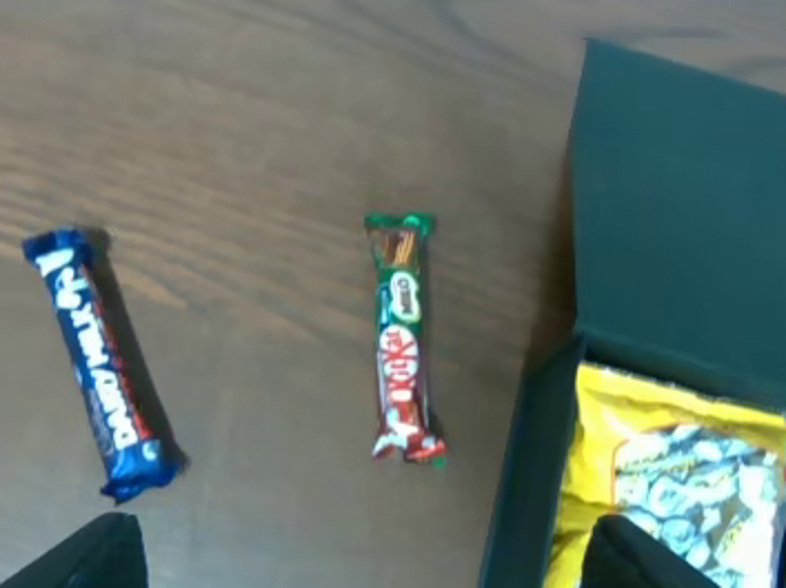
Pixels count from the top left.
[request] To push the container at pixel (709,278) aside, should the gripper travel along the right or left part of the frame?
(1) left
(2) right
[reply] 2
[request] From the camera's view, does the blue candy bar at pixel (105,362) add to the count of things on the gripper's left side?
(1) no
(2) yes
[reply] 2
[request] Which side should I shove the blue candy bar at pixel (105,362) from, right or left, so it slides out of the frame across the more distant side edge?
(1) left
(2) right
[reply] 1
